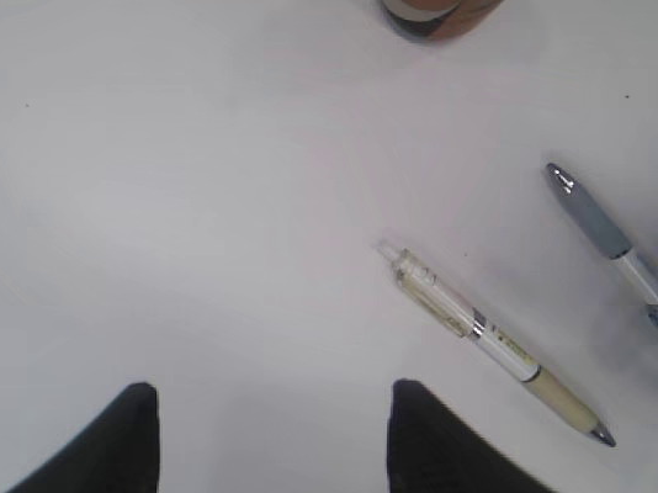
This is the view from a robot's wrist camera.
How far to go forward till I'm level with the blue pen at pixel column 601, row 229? About 17.9 centimetres along the axis.
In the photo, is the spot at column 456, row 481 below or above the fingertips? In the photo, the spot at column 456, row 481 is below the fingertips.
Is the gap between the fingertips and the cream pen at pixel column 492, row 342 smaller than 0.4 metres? yes
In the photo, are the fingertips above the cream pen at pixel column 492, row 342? No.
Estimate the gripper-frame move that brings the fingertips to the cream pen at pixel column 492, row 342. The gripper should go 10.3 centimetres to the right, 6.2 centimetres down and 15.1 centimetres forward.
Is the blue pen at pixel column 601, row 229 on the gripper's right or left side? Right, judging by the image.
